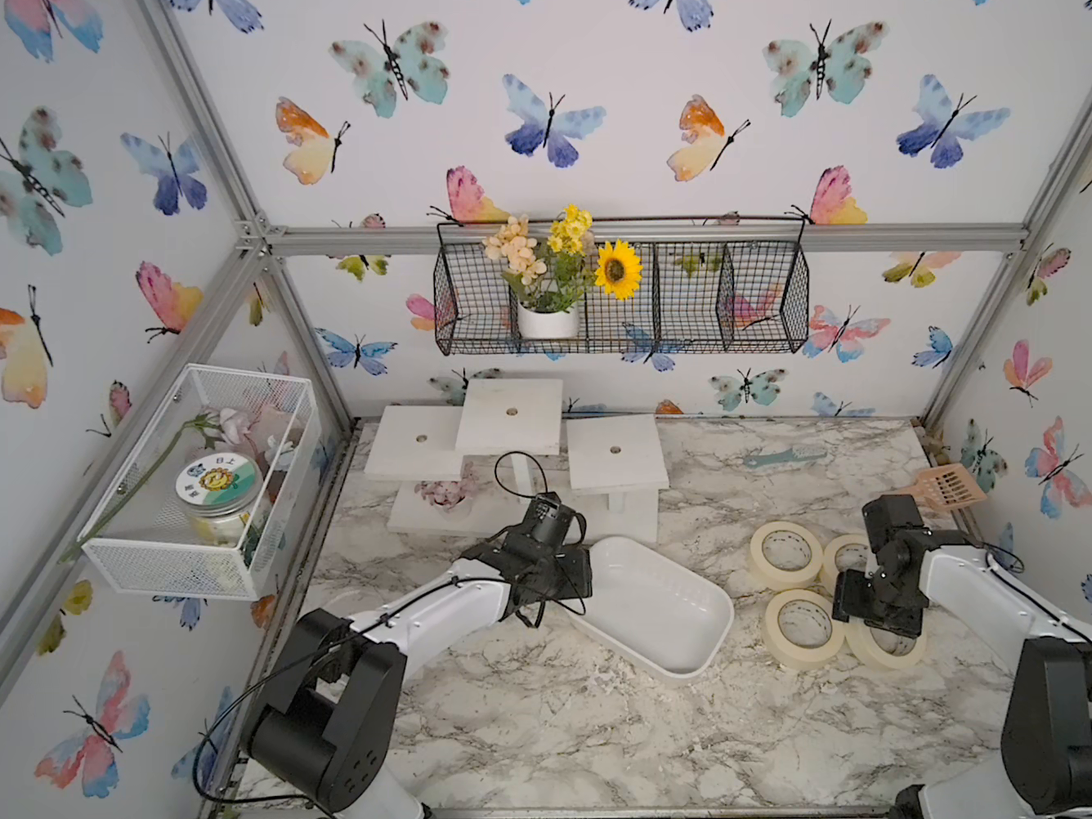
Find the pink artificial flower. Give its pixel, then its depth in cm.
(444, 493), 98.8 cm
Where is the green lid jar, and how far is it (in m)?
(216, 493), 0.654 m
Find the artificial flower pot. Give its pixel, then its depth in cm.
(552, 266), 88.0 cm
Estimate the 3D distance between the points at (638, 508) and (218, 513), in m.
0.629
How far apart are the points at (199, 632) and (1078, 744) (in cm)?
98.4
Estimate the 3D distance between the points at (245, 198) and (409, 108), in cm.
28.0
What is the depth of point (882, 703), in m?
0.879
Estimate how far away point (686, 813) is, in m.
0.806
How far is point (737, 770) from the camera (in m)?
0.825
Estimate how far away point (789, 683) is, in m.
0.901
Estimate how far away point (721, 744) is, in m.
0.846
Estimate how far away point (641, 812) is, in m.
0.808
